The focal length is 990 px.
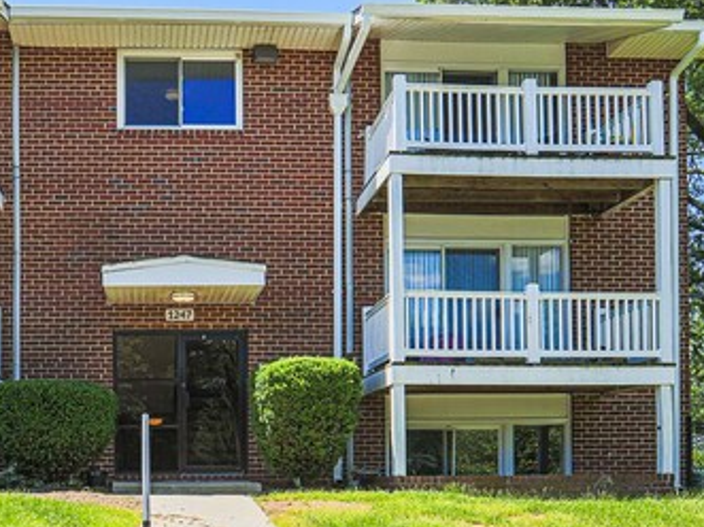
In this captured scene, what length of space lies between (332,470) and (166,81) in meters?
6.09

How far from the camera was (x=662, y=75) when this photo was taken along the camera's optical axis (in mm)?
16182

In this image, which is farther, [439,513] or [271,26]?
[271,26]

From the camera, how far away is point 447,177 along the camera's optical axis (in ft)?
44.5

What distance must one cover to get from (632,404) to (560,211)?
3.00 meters

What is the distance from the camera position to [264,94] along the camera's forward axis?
14.6 meters

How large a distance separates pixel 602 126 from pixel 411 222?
2.78 m

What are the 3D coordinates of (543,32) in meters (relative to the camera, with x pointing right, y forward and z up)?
(2.57, 15.16, 3.21)

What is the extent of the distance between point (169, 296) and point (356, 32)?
4.43 meters

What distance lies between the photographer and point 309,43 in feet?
48.2

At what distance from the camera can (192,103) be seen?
1450 centimetres

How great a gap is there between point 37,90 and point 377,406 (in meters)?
6.64

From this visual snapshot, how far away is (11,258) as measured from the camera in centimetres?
1349

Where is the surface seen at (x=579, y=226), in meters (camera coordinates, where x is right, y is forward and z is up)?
(3.21, 15.53, 0.50)

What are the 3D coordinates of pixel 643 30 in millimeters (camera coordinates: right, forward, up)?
(3850, 15037, 3141)

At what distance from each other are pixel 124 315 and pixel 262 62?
418 cm

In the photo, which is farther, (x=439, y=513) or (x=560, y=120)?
(x=560, y=120)

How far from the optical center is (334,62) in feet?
48.9

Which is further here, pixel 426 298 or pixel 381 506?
pixel 426 298

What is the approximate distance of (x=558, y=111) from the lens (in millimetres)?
14157

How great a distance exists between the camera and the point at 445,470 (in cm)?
1470
